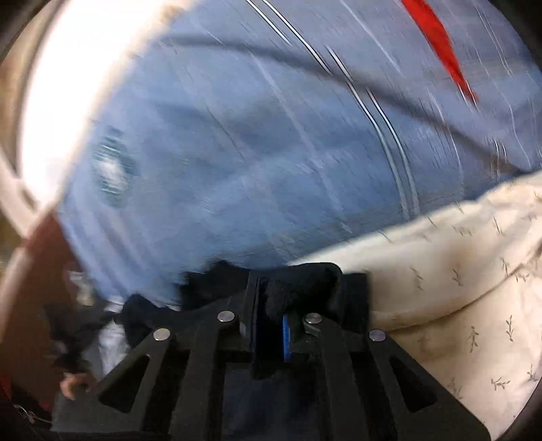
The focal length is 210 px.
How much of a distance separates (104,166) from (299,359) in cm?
43.7

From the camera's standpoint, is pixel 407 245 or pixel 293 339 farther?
pixel 407 245

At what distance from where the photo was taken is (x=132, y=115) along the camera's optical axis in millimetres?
243

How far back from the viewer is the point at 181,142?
9.78 inches

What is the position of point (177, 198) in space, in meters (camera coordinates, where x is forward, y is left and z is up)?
(0.289, 0.136, 0.037)

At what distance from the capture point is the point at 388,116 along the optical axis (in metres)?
0.167

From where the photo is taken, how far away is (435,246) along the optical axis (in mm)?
164

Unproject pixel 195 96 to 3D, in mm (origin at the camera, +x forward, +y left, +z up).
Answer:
(214, 91, 157)

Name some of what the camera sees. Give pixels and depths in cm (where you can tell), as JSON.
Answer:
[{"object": "black garment", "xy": [295, 284]}, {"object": "blue plaid bedcover", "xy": [253, 152], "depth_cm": 23.2}, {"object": "cream leaf-print quilt", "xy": [440, 271], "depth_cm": 14.7}]

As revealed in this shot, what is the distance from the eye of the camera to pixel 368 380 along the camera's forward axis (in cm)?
4.8

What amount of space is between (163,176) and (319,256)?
24.9 centimetres

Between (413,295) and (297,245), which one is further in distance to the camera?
(297,245)

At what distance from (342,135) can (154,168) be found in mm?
265

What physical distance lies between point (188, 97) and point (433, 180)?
31.3 cm

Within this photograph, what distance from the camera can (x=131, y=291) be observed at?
1.492ft

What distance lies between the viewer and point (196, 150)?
0.815 feet

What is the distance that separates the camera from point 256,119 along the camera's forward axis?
0.212 meters

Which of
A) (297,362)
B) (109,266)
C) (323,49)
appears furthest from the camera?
(109,266)
